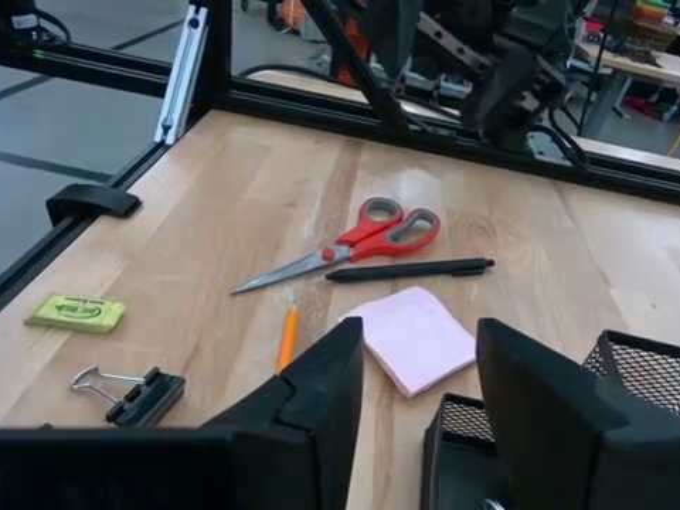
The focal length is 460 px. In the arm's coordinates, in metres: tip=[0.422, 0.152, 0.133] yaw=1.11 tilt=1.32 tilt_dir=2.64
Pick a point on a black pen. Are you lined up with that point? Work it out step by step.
Black pen: at (410, 269)
Spot straight below the gripper: below the image
Gap right in the image: about 0.038 m
Gap up in the image: about 0.205 m
Image right, in the arm's axes = (cos(yaw), sin(yaw)) = (cos(1.11), sin(1.11)) = (0.445, 0.896)
Image up, in the arm's axes = (-sin(yaw), cos(yaw)) = (-0.896, 0.445)
Move = gap right * image right + gap up * image up = 0.038 * (0.445, 0.896) + 0.205 * (-0.896, 0.445) = (-0.167, 0.125) m
New position = tip + move = (0.422, 0.152) + (-0.167, 0.125) = (0.255, 0.277) m
Distance to move = sqrt((-0.167)^2 + 0.125^2) = 0.209 m
Lined up (within 0.02 m)? 0.209 >= 0.02, so no
